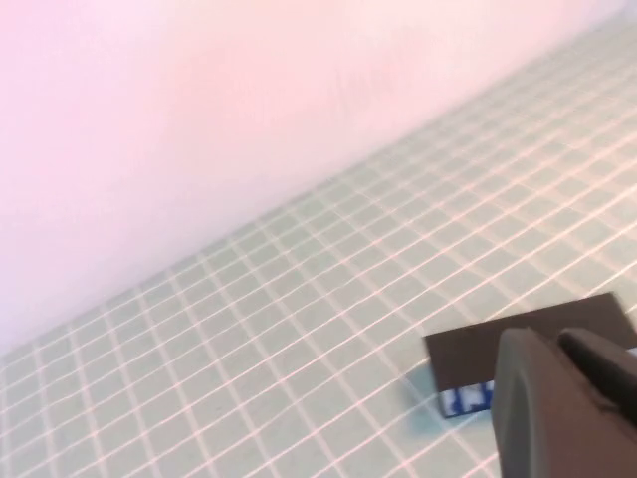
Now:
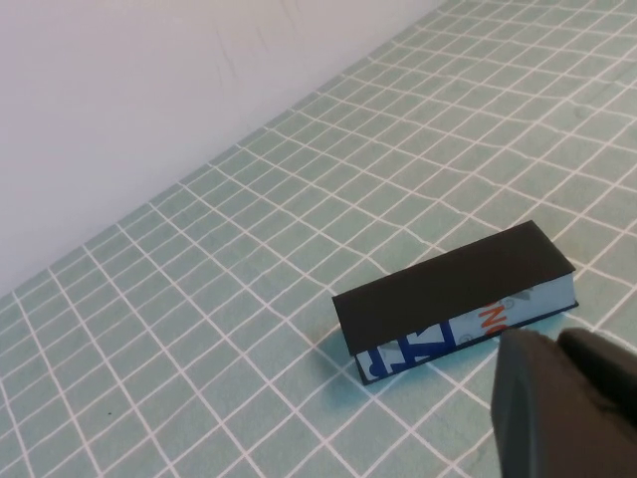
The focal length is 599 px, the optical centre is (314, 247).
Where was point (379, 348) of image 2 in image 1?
[460, 388]
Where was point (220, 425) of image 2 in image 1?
[313, 434]
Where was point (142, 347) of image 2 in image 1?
[248, 354]
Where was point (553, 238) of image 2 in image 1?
[629, 309]
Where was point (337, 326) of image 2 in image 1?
[422, 361]
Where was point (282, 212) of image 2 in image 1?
[377, 248]
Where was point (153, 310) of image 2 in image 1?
[259, 321]
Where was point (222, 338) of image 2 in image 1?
[318, 356]
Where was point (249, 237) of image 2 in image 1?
[346, 267]
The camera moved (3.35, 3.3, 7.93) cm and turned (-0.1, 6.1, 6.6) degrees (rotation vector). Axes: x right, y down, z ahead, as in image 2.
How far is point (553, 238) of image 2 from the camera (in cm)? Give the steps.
Same point in image 1: (629, 309)
Lens distortion: small
Corrected for the turn = (629, 309) rotated by (0.1, -6.1, -6.6) degrees = (556, 274)
Disparity in y = 274 − 238 = 36 px
Pixels from centre = 274 − 247 = 27 px
Depth = (focal length × move down − pixels from centre × move ahead) / disparity = (599 × 3.3 − 27 × 7.93) / 36 = (1976.7 − 214.11) / 36 = 1762.59 / 36 = 49.0 cm
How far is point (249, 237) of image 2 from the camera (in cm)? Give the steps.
Same point in image 1: (346, 267)
Lens distortion: small
Corrected for the turn = (346, 267) rotated by (0.1, -6.1, -6.6) degrees = (284, 266)
Disparity in x = 284 − 249 = 35 px
Pixels from centre = 284 − 314 = -30 px
Depth = (focal length × move right − pixels from centre × move ahead) / disparity = (599 × 3.35 − (-30) × 7.93) / 35 = (2006.65 − (-237.9)) / 35 = 2244.55 / 35 = 64.1 cm
